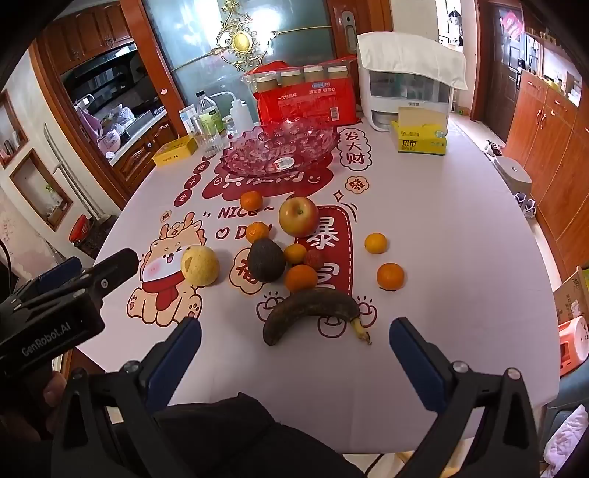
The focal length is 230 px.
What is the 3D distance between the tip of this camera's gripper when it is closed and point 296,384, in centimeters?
18.3

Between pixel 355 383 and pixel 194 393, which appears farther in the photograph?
pixel 194 393

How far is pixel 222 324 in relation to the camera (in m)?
0.320

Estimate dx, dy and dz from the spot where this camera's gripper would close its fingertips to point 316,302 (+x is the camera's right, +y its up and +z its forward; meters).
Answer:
(0.025, -0.026, 0.150)

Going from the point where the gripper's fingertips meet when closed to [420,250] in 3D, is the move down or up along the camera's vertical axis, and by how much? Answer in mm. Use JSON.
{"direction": "up", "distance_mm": 41}

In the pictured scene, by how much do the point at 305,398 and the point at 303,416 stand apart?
2.5 cm

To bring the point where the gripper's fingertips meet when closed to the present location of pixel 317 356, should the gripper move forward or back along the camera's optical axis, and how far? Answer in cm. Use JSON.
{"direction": "forward", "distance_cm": 14.3}

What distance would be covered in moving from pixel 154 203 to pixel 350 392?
2.193 ft

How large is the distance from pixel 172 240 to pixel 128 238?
200mm

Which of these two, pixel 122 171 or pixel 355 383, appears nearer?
pixel 355 383

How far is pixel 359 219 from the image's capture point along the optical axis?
38.1cm

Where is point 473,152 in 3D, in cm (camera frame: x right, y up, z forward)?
(50.8, 28.8, 44.0)

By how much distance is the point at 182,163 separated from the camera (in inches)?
26.01

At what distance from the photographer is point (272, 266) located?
311 mm

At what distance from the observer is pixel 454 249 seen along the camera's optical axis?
311mm

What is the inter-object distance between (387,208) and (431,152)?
0.819ft

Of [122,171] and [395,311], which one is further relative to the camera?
[122,171]

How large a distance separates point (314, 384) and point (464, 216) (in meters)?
0.394

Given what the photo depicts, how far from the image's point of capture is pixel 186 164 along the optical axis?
646mm

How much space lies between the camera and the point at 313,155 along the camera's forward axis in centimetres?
50.4

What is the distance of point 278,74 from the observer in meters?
0.473

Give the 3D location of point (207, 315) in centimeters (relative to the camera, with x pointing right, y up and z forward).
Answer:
(-14.1, -10.0, 33.3)

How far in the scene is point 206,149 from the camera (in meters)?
0.618

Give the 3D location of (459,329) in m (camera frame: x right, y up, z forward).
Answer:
(0.232, -0.108, 0.243)

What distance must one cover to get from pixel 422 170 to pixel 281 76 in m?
0.444

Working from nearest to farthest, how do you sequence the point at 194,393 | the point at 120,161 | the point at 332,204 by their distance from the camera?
the point at 194,393
the point at 332,204
the point at 120,161

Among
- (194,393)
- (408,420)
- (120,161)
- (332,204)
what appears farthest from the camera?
(120,161)
